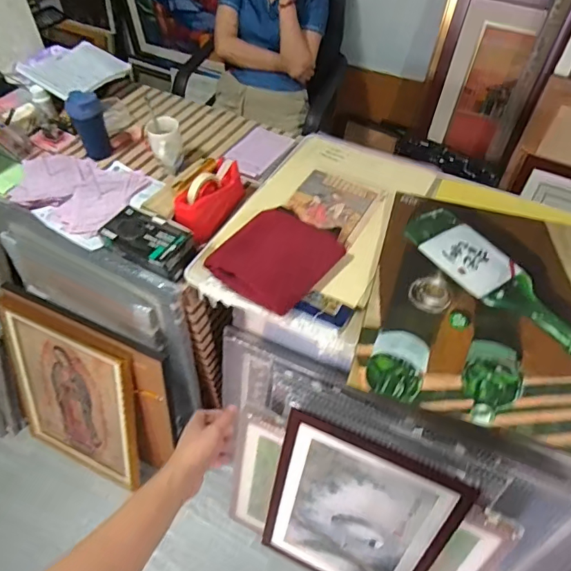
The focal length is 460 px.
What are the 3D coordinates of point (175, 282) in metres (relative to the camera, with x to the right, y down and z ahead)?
(-0.231, -0.006, 0.952)

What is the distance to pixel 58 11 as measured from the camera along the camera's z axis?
153.1 cm

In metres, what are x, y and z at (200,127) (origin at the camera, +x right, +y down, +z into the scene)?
(-0.243, -0.452, 1.307)

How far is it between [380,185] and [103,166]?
28.01 inches

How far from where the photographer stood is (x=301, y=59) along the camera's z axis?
1509 millimetres

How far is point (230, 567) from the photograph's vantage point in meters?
1.267

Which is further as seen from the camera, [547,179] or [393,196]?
[547,179]

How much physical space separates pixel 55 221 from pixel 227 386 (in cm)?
59.7

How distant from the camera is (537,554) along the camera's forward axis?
3.502 feet

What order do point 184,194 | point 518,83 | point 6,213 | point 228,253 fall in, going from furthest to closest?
point 518,83, point 6,213, point 184,194, point 228,253

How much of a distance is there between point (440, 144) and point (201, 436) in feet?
4.981

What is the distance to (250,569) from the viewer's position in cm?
126.5

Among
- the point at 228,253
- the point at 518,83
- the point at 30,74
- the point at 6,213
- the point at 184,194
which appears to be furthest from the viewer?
the point at 518,83

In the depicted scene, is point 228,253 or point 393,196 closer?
point 228,253

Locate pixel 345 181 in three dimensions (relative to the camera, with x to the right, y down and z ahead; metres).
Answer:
(0.145, -0.251, 1.100)

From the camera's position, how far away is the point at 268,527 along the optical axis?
1.228 meters

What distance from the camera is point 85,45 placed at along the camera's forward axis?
4.715 ft

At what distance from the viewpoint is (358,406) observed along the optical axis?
1018mm

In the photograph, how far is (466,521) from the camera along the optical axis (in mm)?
939

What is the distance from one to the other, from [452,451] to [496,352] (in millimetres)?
288

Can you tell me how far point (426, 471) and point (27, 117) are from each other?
4.477 ft

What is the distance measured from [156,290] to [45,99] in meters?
0.775

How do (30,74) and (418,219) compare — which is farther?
(30,74)
